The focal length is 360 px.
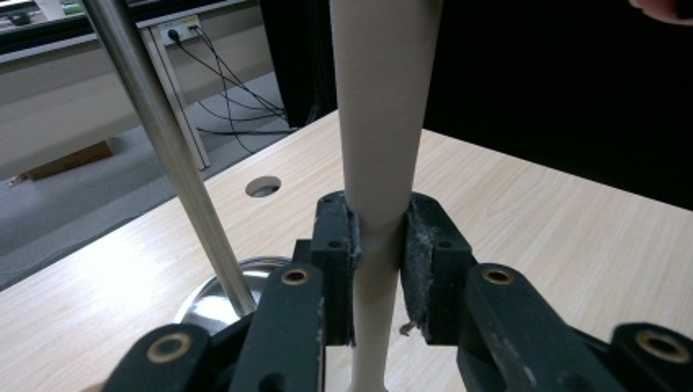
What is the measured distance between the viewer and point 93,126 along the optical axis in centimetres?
128.3

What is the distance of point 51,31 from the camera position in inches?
42.41

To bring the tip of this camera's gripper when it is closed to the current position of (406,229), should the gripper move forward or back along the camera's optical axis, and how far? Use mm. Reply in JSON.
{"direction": "back", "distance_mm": 22}

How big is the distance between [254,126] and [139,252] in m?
1.549

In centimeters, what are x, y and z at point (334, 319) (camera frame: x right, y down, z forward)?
(-0.3, 2.7, 7.7)

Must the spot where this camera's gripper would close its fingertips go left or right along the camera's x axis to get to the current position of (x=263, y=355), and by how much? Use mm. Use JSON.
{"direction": "left", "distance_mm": 22}

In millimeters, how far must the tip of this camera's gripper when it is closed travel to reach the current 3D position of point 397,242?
21

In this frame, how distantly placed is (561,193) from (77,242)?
1.559 metres

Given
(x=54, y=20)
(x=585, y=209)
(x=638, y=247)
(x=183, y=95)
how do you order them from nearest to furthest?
(x=638, y=247) → (x=585, y=209) → (x=54, y=20) → (x=183, y=95)

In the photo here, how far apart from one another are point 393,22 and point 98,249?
18.75 inches

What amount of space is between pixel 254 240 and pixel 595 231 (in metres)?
0.368

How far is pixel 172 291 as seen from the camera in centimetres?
35.6

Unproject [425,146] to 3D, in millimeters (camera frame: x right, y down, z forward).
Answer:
(117, -74, 527)

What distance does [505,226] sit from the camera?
0.385 m

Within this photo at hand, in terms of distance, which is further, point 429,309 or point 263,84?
point 263,84

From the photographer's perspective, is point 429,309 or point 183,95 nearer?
point 429,309

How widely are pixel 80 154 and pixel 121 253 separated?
5.589 feet

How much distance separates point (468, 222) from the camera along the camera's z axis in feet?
1.295

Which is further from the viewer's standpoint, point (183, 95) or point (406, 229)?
point (183, 95)

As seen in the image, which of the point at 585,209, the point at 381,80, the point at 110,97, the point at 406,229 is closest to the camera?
the point at 381,80

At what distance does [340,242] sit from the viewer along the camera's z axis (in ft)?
0.249

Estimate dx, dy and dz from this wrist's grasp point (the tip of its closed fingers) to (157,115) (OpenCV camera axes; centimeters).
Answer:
(-11.0, -5.1, 7.5)

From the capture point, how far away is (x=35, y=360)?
311 millimetres

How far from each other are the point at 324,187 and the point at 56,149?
49.45 inches

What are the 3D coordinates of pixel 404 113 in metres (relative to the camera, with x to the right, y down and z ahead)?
(0.011, -0.016, 0.070)

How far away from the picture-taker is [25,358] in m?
0.312

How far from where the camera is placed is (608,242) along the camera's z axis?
355 mm
